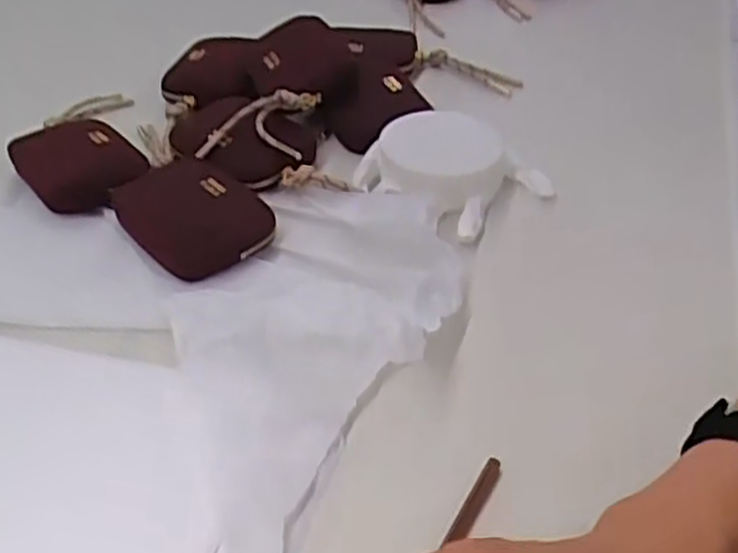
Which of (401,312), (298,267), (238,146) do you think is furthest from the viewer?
(238,146)

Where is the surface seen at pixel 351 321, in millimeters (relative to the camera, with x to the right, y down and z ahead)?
(-10, 27, 474)

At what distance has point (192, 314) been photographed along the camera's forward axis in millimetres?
484

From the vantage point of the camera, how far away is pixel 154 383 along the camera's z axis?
1.483ft

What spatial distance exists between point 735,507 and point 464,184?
1.049 feet

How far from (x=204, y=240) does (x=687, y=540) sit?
0.356 meters

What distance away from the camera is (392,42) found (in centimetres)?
82.0

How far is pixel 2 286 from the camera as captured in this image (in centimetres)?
51.9

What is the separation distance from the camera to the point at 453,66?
29.42 inches

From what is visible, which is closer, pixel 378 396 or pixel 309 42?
pixel 378 396

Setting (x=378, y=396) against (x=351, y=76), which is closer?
(x=378, y=396)

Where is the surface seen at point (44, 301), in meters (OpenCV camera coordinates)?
(-0.211, 0.016, 0.511)

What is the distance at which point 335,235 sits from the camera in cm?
54.8

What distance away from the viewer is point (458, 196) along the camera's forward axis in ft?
1.860

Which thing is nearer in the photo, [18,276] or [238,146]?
[18,276]

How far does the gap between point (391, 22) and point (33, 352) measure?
497mm

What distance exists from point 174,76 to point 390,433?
1.471 feet

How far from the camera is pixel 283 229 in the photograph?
55.7cm

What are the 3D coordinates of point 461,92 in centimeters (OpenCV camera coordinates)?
(8.9, -17.6, 75.5)

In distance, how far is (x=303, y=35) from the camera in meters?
0.705

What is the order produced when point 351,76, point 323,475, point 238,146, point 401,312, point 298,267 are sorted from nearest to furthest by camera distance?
1. point 323,475
2. point 401,312
3. point 298,267
4. point 238,146
5. point 351,76

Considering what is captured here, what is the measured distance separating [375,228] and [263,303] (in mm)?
100

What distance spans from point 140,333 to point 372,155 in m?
0.236
